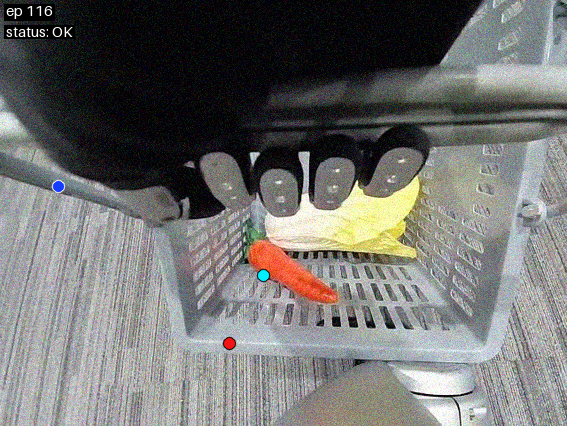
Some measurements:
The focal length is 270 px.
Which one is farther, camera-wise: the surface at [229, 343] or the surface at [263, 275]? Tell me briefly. The surface at [263, 275], I'd say.
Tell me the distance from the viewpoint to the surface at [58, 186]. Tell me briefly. Close to 122mm.
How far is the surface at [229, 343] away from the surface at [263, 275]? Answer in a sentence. They're about 101mm apart.
